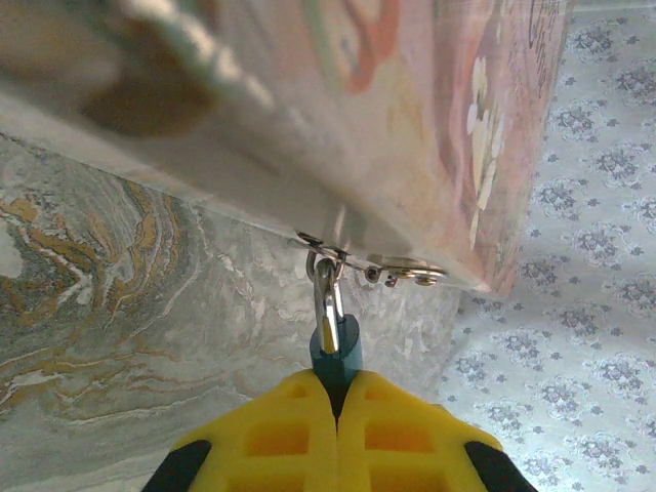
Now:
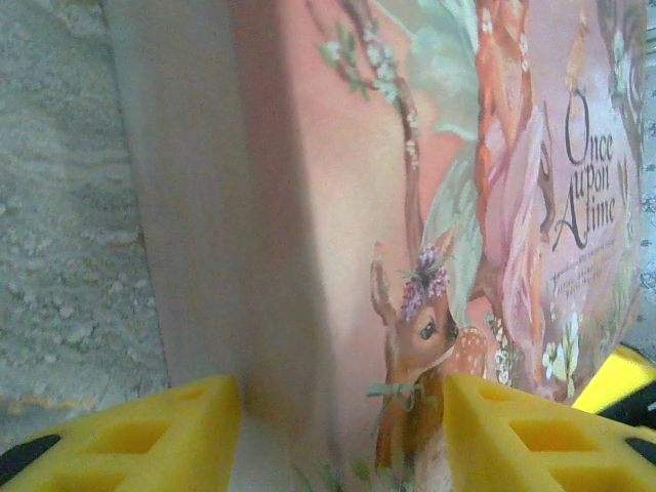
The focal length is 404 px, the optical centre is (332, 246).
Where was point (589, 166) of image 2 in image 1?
out of view
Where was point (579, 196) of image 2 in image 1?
out of view
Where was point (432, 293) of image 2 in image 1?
out of view
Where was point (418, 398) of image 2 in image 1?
moved
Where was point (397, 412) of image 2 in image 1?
moved
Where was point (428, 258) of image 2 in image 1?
out of view
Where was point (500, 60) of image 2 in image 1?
out of view
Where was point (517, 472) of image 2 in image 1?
on the gripper
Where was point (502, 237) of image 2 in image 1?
out of view
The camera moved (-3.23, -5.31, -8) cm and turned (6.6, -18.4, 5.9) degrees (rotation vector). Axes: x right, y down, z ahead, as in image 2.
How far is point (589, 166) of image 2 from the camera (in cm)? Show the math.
Same point in image 1: out of view, so can't triangulate
Depth by eye ≈ 15.1 cm
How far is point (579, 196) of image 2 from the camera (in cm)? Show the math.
Same point in image 1: out of view, so can't triangulate
Depth by eye ≈ 14.6 cm
